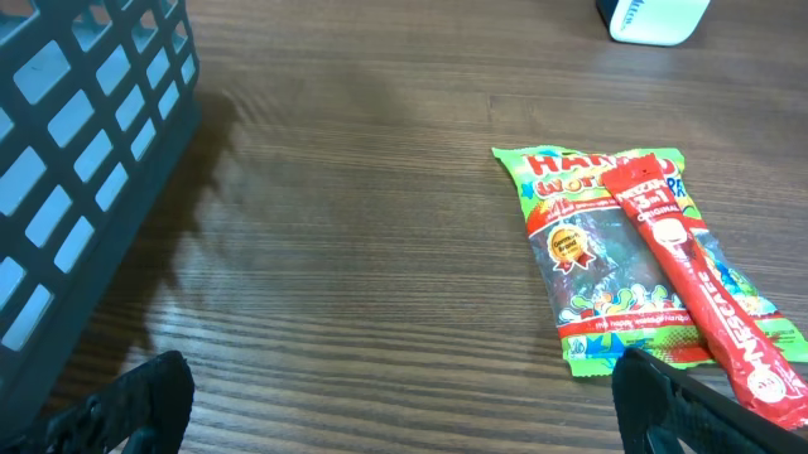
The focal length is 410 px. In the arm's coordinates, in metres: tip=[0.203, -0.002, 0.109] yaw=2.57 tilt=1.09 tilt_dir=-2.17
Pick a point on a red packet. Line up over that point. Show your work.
Red packet: pixel (770, 389)
Going straight down, the gripper lands at: (385, 450)
Error right in the picture ≈ 0.181 m
Error up in the picture ≈ 0.025 m
Picture right, in the arm's axes = (cos(yaw), sin(yaw)) = (cos(2.57), sin(2.57)) = (-0.841, 0.541)
Picture up, in the arm's axes = (-sin(yaw), cos(yaw)) = (-0.541, -0.841)
Move = error right × picture right + error up × picture up = 0.181 × (-0.841, 0.541) + 0.025 × (-0.541, -0.841) = (-0.166, 0.077) m
New position = tip + move = (0.203, -0.002) + (-0.166, 0.077) = (0.037, 0.075) m
Length of the move = √((-0.166)² + 0.077²) = 0.183 m
Lined up before moving (within 0.02 m)? 0.183 ≥ 0.02, so no
